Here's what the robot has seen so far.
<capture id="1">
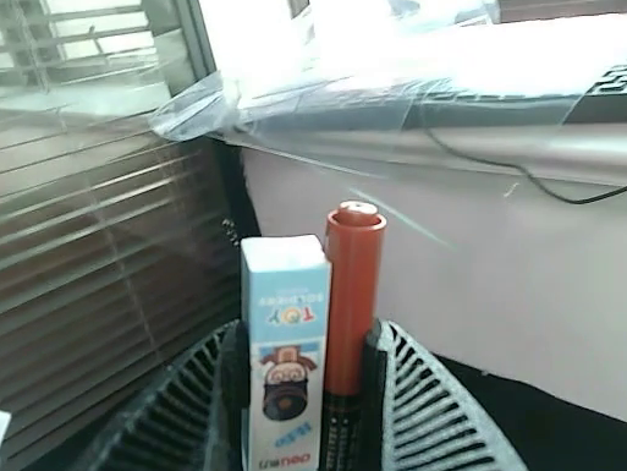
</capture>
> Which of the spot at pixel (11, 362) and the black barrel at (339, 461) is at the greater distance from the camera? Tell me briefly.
The spot at pixel (11, 362) lies farther out.
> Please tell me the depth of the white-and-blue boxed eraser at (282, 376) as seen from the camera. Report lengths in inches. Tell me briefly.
Roughly 5.1 inches.
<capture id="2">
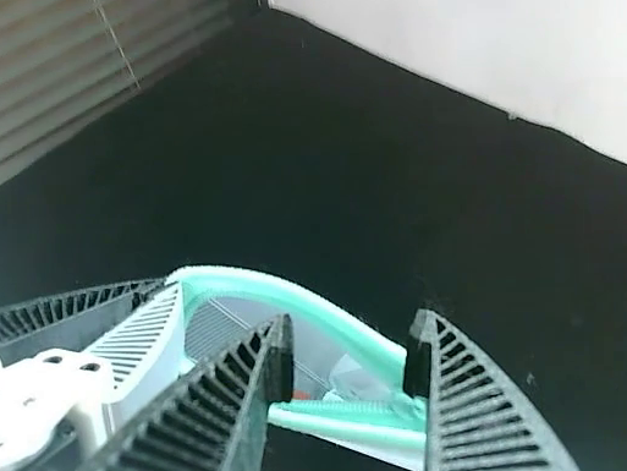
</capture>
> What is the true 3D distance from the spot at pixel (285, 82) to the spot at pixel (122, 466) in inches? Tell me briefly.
Somewhere around 23.1 inches.
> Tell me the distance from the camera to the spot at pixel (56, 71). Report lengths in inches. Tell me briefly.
I'd say 23.0 inches.
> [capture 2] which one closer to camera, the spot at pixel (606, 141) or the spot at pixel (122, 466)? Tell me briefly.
I'd say the spot at pixel (122, 466).
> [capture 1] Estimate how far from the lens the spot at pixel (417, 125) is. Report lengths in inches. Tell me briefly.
Looks like 18.8 inches.
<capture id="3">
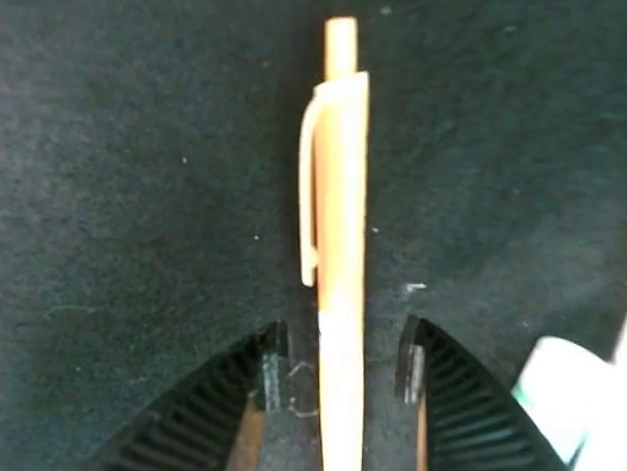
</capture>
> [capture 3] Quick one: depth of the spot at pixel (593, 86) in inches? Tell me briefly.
That's 5.0 inches.
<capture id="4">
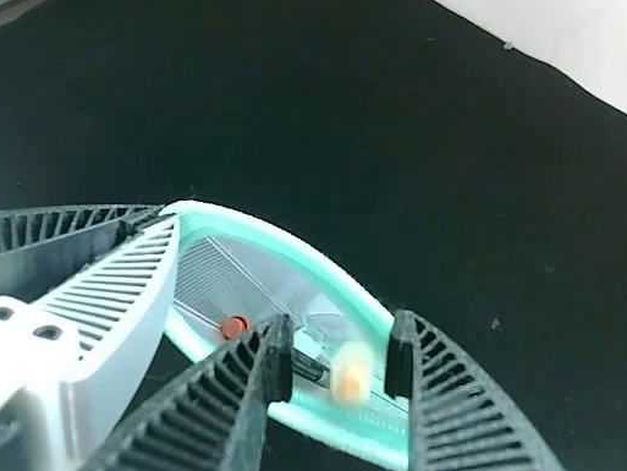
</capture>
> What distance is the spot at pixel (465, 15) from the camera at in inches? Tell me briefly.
21.1 inches from the camera.
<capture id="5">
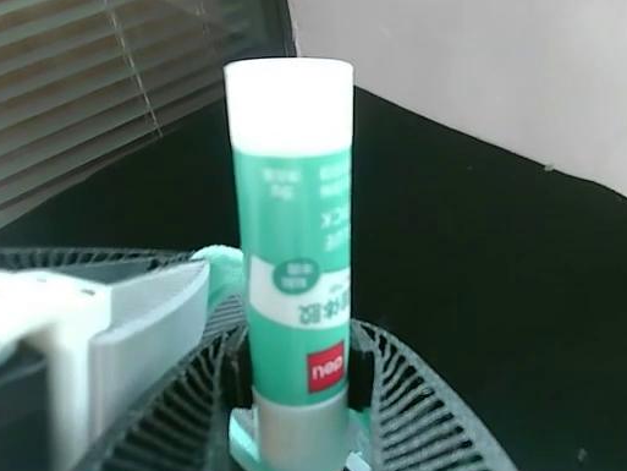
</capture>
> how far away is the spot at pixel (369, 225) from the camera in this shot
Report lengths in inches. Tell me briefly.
Maybe 19.6 inches.
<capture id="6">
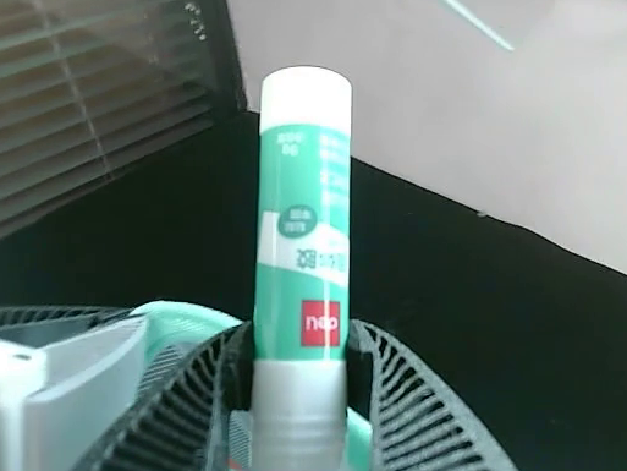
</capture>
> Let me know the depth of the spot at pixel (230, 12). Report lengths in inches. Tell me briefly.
Looks like 24.9 inches.
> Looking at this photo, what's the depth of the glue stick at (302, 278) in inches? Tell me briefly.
5.1 inches from the camera.
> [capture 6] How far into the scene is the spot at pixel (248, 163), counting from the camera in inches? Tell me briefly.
That's 26.1 inches.
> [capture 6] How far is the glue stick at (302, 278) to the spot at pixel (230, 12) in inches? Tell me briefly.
I'd say 22.6 inches.
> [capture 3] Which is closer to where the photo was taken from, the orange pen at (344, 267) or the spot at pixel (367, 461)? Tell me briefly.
The orange pen at (344, 267), by the look of it.
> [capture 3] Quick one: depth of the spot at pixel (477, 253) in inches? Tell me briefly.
The spot at pixel (477, 253) sits about 5.5 inches away.
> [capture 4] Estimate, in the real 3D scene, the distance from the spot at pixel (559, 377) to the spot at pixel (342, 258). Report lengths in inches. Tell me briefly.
Straight line: 6.5 inches.
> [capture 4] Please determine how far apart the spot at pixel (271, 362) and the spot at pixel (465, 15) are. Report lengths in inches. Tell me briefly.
Looks like 19.7 inches.
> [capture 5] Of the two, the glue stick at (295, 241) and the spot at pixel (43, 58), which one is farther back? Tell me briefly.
Farther: the spot at pixel (43, 58)
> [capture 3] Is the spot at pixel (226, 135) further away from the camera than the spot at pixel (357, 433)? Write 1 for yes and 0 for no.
0
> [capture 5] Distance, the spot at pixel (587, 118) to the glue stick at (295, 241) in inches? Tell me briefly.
Around 17.0 inches.
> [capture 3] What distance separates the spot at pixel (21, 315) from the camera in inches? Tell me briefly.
Approximately 5.7 inches.
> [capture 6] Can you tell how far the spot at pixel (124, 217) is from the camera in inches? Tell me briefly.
Estimated at 23.6 inches.
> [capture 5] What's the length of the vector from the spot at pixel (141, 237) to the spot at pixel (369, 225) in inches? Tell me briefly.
Best guess: 8.2 inches.
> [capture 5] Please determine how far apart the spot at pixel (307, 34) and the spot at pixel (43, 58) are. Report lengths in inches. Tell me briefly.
Looks like 12.4 inches.
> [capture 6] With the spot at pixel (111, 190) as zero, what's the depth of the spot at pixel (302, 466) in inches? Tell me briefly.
Roughly -20.5 inches.
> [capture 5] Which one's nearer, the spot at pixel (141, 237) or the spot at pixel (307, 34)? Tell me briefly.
That's the spot at pixel (141, 237).
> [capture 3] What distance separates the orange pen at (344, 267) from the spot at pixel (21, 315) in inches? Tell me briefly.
approx 3.3 inches
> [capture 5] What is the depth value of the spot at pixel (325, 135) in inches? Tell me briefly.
About 4.0 inches from the camera.
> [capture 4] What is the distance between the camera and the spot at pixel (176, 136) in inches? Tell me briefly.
That's 18.7 inches.
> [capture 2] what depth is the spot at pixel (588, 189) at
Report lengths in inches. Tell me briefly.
I'd say 18.9 inches.
